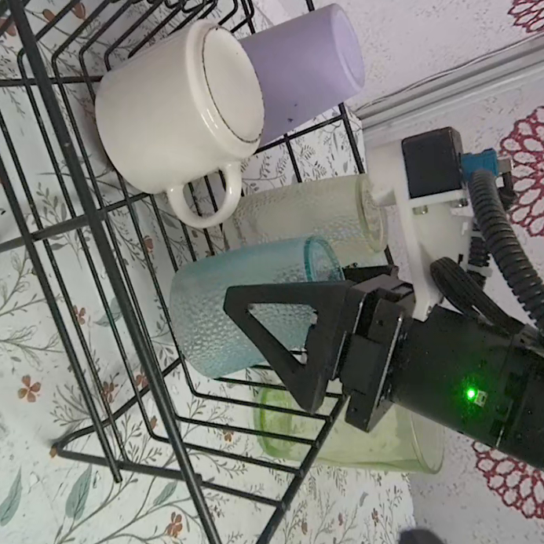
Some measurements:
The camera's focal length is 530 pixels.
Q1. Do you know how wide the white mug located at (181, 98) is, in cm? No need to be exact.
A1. Around 10 centimeters across.

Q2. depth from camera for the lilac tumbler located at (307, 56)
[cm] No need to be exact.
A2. 36 centimeters.

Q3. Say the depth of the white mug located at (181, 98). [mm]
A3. I'd say 301 millimeters.

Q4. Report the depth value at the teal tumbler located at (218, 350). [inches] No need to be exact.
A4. Looks like 14 inches.

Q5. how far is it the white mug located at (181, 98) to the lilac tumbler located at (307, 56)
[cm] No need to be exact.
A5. 11 centimeters or so.

